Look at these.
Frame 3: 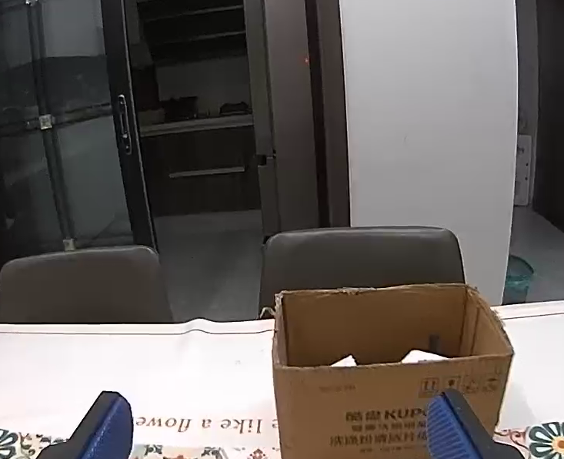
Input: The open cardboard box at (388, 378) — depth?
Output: 0.41 m
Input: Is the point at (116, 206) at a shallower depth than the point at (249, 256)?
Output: yep
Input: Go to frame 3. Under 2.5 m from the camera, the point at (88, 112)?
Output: yep
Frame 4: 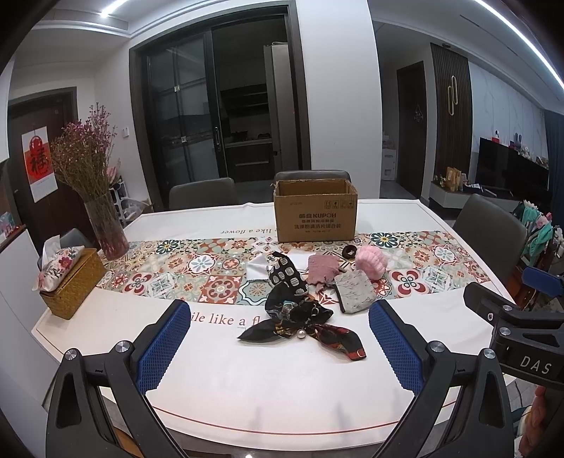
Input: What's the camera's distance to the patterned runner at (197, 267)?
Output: 0.58 m
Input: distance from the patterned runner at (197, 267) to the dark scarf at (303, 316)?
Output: 0.35 m
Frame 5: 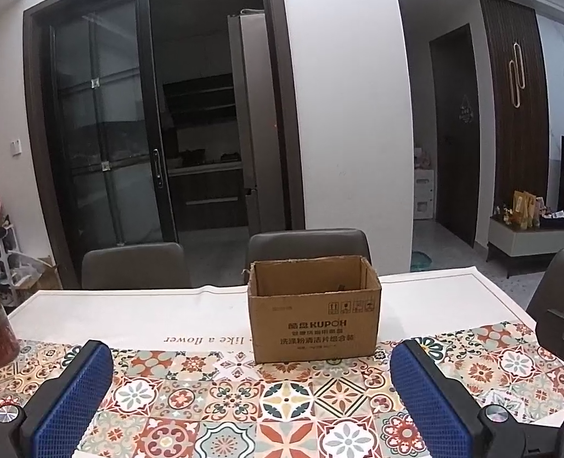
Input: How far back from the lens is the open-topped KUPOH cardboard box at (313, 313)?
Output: 0.56 m
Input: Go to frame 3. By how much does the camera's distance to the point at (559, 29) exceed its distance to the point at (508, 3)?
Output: 1.49 m
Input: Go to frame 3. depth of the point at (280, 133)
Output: 1.73 m
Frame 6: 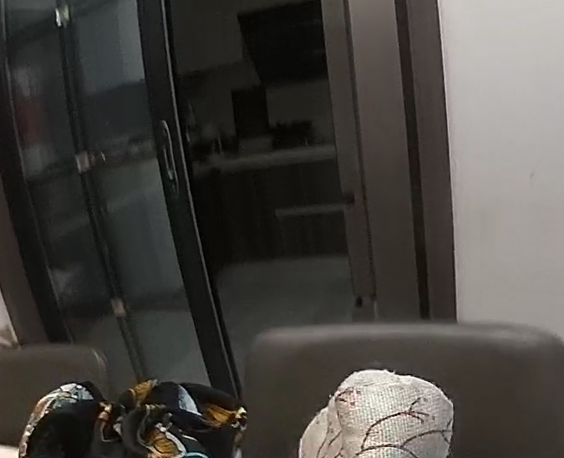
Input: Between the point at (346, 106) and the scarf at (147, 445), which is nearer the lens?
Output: the scarf at (147, 445)
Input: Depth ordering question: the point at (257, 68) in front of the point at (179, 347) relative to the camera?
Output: nope
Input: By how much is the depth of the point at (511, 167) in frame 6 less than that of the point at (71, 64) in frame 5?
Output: 0.45 m
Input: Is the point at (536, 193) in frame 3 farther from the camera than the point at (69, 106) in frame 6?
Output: yep
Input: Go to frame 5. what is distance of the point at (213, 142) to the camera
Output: 3.81 m
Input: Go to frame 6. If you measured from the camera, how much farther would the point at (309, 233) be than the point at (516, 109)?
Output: 2.32 m
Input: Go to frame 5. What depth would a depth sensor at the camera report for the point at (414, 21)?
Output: 3.09 m
